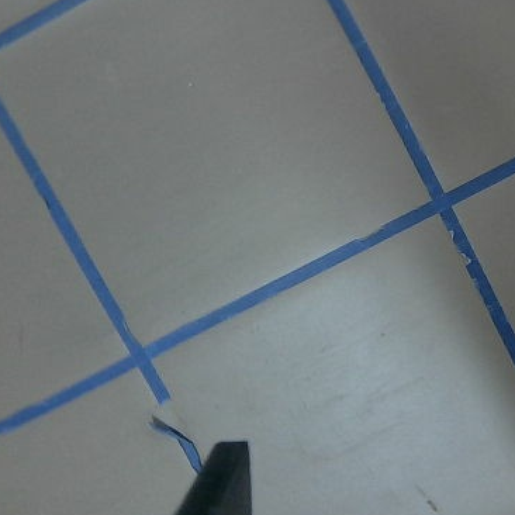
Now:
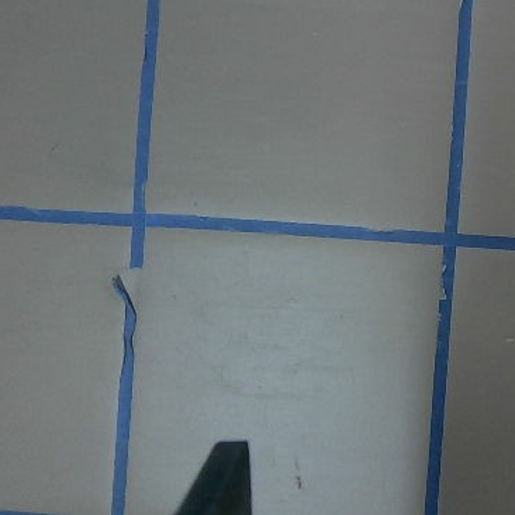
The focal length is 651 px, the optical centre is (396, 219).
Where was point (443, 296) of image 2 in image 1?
[467, 260]
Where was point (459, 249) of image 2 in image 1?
[456, 207]
